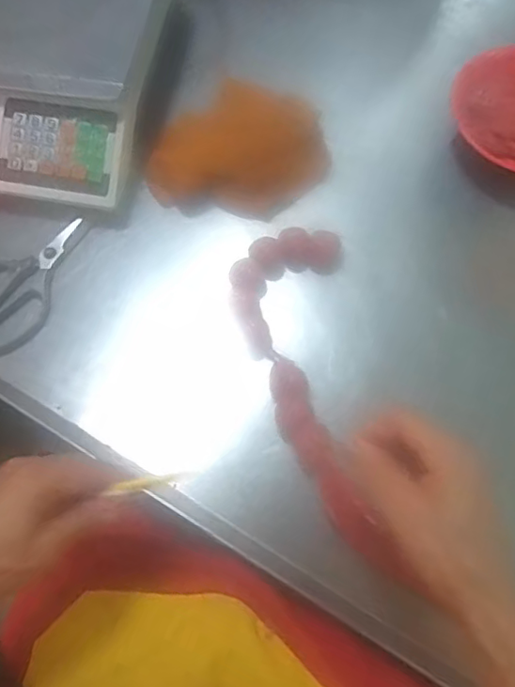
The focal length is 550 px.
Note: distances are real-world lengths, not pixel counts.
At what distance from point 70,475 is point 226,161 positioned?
37.0 cm

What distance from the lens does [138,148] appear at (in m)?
0.598

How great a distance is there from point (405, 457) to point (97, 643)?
0.306 m

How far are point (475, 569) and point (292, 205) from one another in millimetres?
408

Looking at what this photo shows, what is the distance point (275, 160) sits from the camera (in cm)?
59.7

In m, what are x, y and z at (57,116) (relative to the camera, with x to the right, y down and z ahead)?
(-0.208, -0.237, 0.558)

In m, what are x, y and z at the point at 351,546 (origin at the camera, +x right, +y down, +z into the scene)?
(0.080, 0.173, 0.487)

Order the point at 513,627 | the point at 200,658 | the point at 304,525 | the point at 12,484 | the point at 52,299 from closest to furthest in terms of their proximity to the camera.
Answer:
the point at 513,627 → the point at 12,484 → the point at 200,658 → the point at 304,525 → the point at 52,299

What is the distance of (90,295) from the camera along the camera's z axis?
0.582 meters

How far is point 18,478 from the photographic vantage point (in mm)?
362

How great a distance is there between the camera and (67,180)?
0.565m

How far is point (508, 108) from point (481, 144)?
4.7cm

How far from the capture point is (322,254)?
0.562m

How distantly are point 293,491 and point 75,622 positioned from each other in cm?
21.5

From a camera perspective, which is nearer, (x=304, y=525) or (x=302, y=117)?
(x=304, y=525)

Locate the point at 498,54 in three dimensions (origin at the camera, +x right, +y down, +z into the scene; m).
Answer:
(0.257, -0.309, 0.583)

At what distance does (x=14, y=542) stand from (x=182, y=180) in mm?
392

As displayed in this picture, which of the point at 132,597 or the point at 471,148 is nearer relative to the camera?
the point at 132,597

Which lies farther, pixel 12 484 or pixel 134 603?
pixel 134 603

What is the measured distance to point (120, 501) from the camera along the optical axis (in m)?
0.405

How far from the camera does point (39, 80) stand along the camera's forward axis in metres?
0.550

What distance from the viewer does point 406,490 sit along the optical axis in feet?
1.131

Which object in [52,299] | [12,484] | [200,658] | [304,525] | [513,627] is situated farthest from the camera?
[52,299]
